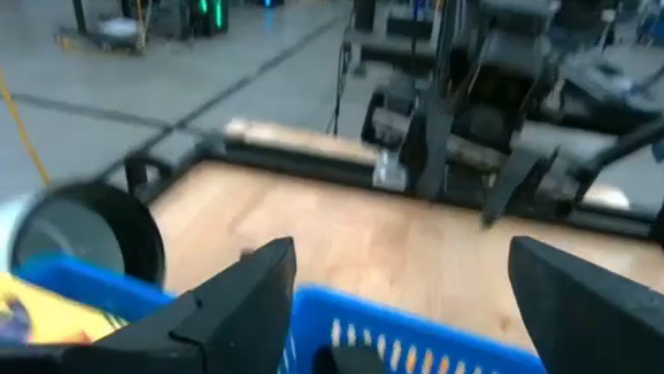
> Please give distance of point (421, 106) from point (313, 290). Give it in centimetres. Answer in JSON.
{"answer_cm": 19.0}
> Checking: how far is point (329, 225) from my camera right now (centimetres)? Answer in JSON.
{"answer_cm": 59.1}
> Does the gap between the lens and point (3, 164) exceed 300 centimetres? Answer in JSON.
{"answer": false}
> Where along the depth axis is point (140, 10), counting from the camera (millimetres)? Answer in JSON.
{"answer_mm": 4135}
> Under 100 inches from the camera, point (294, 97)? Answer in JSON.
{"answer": false}
